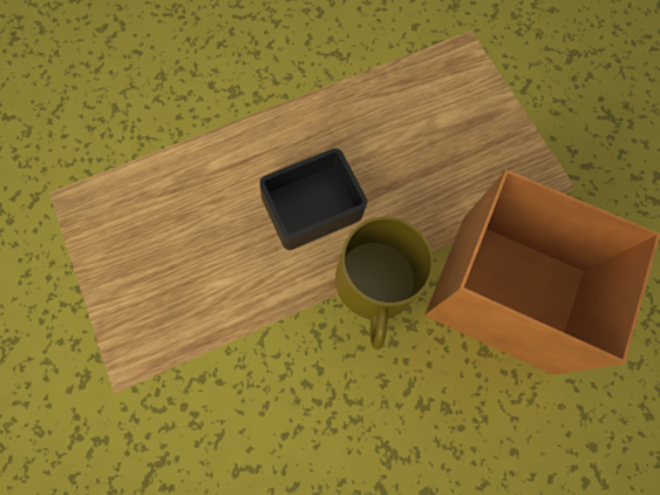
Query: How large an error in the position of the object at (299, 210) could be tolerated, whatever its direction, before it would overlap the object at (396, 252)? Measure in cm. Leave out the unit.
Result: 2.4
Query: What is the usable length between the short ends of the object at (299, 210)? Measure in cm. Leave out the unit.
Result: 8.9
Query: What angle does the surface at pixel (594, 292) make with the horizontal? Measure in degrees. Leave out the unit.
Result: 90
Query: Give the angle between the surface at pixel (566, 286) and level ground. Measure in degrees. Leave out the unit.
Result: 0
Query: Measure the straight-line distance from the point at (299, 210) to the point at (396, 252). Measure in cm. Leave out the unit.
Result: 11.9
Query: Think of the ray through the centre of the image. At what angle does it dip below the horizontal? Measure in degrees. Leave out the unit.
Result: 73
